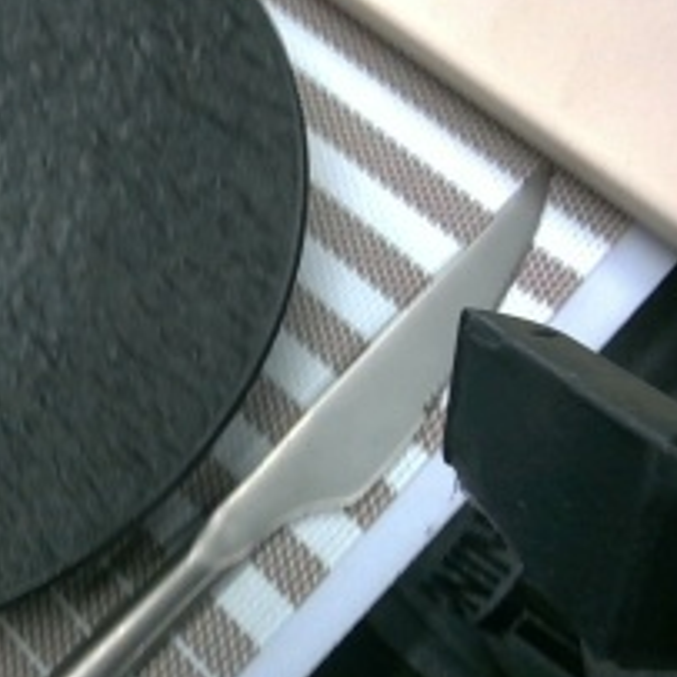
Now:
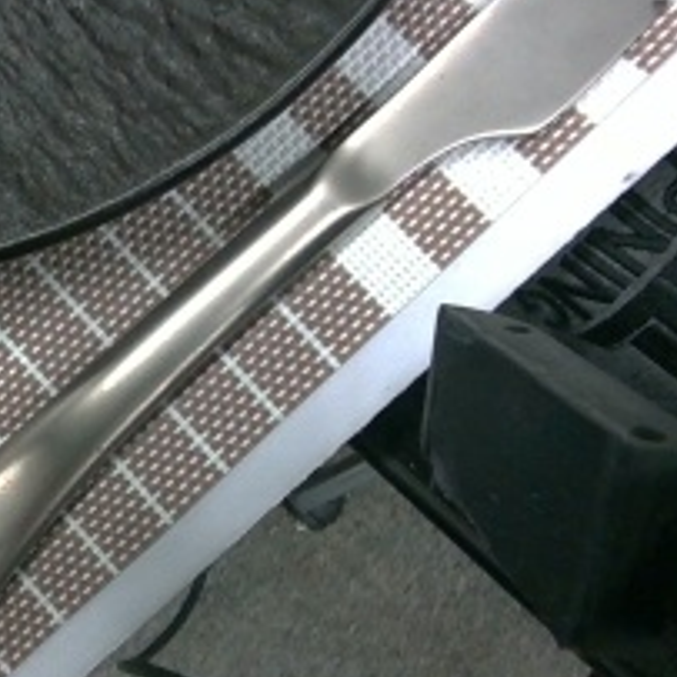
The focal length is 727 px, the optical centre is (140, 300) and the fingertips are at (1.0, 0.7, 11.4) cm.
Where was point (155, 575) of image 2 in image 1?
out of view
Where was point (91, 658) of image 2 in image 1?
out of view
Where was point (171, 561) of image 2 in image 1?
out of view
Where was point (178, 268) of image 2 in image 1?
[104, 616]
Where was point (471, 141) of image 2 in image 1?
[309, 507]
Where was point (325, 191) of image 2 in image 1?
[204, 547]
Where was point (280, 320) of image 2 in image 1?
[176, 652]
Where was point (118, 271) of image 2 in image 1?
[64, 624]
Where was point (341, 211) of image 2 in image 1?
[217, 563]
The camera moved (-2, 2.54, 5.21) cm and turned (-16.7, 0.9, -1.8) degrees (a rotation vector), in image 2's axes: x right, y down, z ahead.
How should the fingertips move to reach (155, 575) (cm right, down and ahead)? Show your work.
Match in image 1: out of view, so can't triangulate
Depth ≈ 12.5 cm
Right of the camera = (x − centre x) × depth / focal length = (155 − 140) × 12.5 / 727 = 0.3 cm
Down from the camera = (y − centre y) × depth / focal length = (575 − 300) × 12.5 / 727 = 4.7 cm
From the fingertips = (right, down, depth) − fingertips = (0.3, 4.7, 12.5) − (1.0, 0.7, 11.4) = (-0.7, 4.0, 1.1) cm
Between the fingers? no
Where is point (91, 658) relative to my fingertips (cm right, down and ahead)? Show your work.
Match in image 1: out of view, so can't triangulate
Depth ≈ 12.5 cm
Right of the camera = (x − centre x) × depth / focal length = (91 − 140) × 12.5 / 727 = -0.8 cm
Down from the camera = (y − centre y) × depth / focal length = (658 − 300) × 12.5 / 727 = 6.2 cm
From the fingertips = (right, down, depth) − fingertips = (-0.8, 6.2, 12.5) − (1.0, 0.7, 11.4) = (-1.8, 5.5, 1.1) cm
Between the fingers? no
